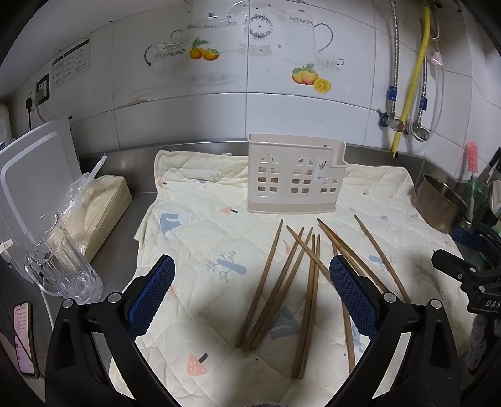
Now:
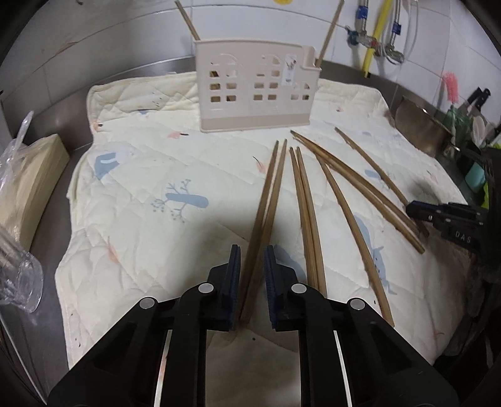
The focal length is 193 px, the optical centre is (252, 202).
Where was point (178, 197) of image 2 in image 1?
[226, 263]
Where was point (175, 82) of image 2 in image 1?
[230, 163]
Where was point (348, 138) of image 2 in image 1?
[363, 226]
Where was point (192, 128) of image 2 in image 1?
[240, 205]
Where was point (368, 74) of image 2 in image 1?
[396, 154]
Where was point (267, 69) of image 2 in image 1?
[303, 168]
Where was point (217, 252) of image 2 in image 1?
[246, 305]
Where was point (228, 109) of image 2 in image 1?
[270, 197]
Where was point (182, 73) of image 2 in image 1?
[236, 155]
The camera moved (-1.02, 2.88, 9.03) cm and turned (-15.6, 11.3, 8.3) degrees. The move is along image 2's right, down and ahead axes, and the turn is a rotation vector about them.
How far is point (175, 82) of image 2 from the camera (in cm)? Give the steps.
Match in image 1: (230, 163)
Lens distortion: too large to triangulate
Depth ≈ 26.2 cm
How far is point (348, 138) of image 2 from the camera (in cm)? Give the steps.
Match in image 1: (363, 226)
Lens distortion: too large to triangulate
Depth ≈ 28.9 cm
